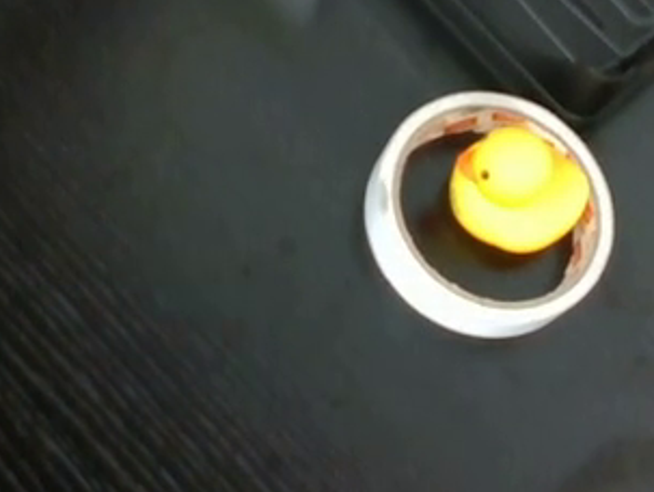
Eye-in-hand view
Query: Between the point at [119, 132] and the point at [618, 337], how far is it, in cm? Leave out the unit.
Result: 20.2
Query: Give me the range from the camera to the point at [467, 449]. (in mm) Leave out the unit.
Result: 465
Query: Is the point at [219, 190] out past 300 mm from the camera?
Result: yes
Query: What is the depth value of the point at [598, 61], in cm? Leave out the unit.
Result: 49.9
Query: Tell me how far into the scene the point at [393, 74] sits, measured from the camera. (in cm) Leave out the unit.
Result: 51.2
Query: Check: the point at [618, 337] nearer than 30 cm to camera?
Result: no
